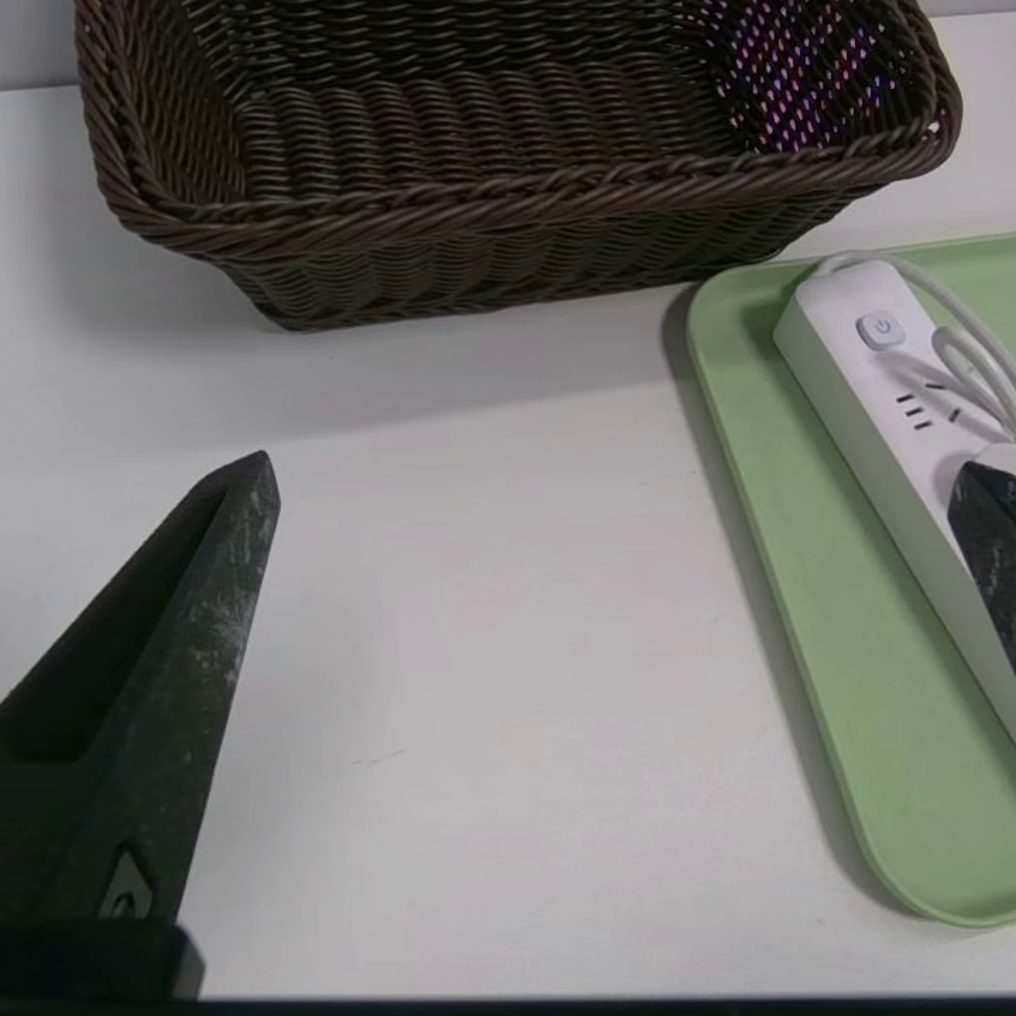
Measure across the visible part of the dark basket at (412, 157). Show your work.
Actual size ≈ 27.9 cm
Edge pixels: (96, 164), (939, 164)
Apparent size = 939 − 96 = 843 px
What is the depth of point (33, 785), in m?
0.07
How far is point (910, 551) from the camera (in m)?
0.34
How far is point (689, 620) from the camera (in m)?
0.34
